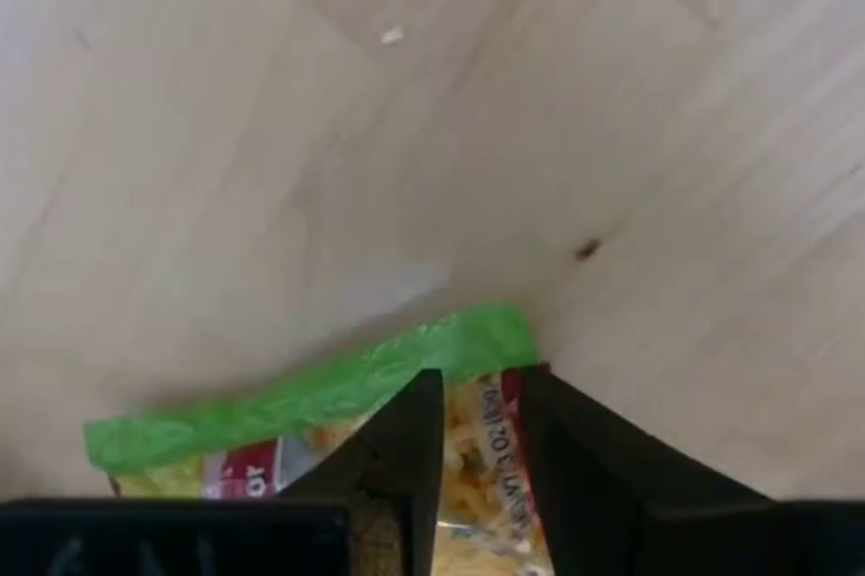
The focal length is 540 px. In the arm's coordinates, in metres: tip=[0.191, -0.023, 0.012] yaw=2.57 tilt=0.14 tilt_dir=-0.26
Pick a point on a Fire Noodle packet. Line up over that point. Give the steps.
Fire Noodle packet: at (228, 449)
Where the gripper would land: (480, 358)
Error right in the image ≈ -0.063 m
Error up in the image ≈ -0.030 m
Image right, in the arm's axes = (cos(yaw), sin(yaw)) = (cos(2.57), sin(2.57)) = (-0.841, 0.541)
Image up, in the arm's axes = (-sin(yaw), cos(yaw)) = (-0.541, -0.841)
Move = error right × image right + error up × image up = -0.063 × (-0.841, 0.541) + (-0.030) × (-0.541, -0.841) = (0.069, -0.009) m
Goal = tip + move = (0.191, -0.023) + (0.069, -0.009) = (0.260, -0.032) m
Length of the move = √(0.069² + (-0.009)²) = 0.070 m
Already lined up (within 0.02 m)? 0.070 ≥ 0.02, so no
